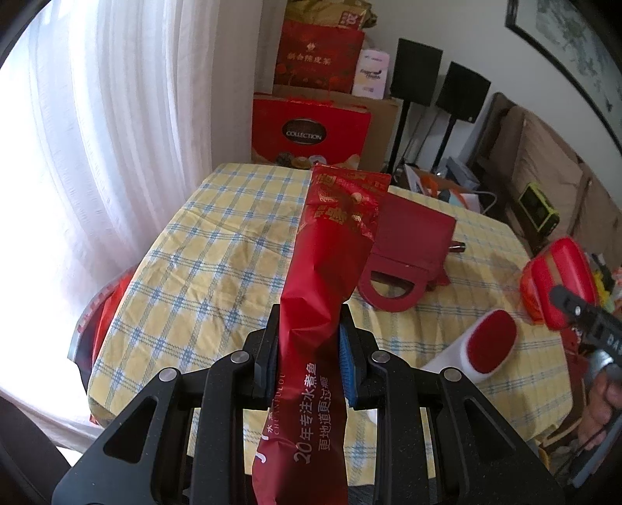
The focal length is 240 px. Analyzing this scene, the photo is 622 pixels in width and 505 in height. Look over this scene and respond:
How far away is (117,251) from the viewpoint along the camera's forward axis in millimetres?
335

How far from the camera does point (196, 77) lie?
0.822ft

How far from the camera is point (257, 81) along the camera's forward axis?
538mm

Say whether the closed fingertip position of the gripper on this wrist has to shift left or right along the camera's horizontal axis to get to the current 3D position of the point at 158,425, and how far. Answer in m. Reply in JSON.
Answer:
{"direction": "left", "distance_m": 0.040}

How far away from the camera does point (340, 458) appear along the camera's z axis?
0.206 feet

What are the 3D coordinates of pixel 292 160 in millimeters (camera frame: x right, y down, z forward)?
(-45, -257, 639)

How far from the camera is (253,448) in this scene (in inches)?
4.91

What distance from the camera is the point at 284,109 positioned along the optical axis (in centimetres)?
53.6

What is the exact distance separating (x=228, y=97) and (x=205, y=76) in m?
0.102

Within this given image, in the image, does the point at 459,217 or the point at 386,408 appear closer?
the point at 386,408

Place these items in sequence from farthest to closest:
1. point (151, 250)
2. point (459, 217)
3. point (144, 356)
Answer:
point (459, 217)
point (151, 250)
point (144, 356)

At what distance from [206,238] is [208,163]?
17.6 centimetres

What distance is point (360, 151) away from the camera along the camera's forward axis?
60.9 centimetres

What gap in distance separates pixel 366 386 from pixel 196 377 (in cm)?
5.9

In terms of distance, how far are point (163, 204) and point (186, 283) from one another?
0.803 ft

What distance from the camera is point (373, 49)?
497mm

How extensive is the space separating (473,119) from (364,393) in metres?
1.091

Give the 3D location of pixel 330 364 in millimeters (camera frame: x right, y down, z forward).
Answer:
(9, 46, 91)

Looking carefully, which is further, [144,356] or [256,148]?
[256,148]

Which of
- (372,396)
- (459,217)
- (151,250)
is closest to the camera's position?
(372,396)

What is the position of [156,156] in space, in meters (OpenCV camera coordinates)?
(-0.246, -0.154, 0.311)

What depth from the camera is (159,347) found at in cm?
16.8

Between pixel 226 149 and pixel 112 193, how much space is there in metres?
0.232

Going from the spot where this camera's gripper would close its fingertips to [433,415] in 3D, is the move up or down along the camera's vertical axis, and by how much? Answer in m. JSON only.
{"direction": "down", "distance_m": 0.020}

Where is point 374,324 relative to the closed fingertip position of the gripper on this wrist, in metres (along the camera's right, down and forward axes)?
(0.059, 0.030, 0.072)

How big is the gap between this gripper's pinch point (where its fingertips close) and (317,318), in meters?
0.032
